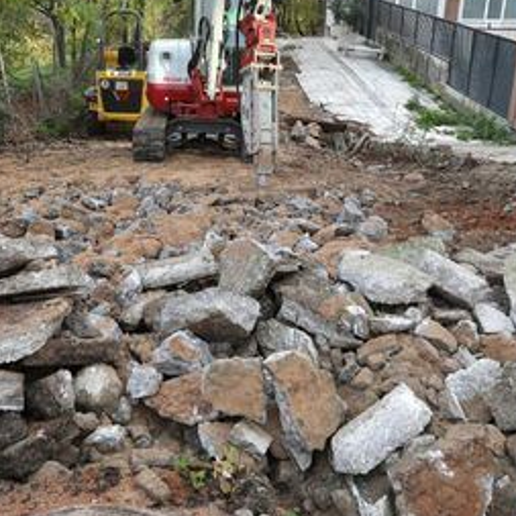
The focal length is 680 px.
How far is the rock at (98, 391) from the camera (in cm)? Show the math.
Endpoints: (73, 388), (123, 388)
True size ~ 21.1 cm
Size in pixels = 123 - 73 = 50 px
Distance from the camera = focal length * true size / size in pixels = 680 * 21.1 / 50 = 287.0 cm
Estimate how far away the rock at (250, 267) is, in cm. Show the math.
Endpoints: (246, 236), (246, 296)
True size ~ 29.5 cm
Size in pixels = 296 - 236 = 60 px
Distance from the camera = focal length * true size / size in pixels = 680 * 29.5 / 60 = 334.3 cm
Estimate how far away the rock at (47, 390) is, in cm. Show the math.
Endpoints: (25, 394), (75, 394)
True size ~ 20.4 cm
Size in pixels = 75 - 25 = 50 px
Distance from the camera = focal length * true size / size in pixels = 680 * 20.4 / 50 = 277.4 cm
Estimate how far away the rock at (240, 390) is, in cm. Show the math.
Endpoints: (236, 357), (236, 418)
True size ~ 25.2 cm
Size in pixels = 418 - 357 = 61 px
Distance from the camera = focal length * true size / size in pixels = 680 * 25.2 / 61 = 280.9 cm
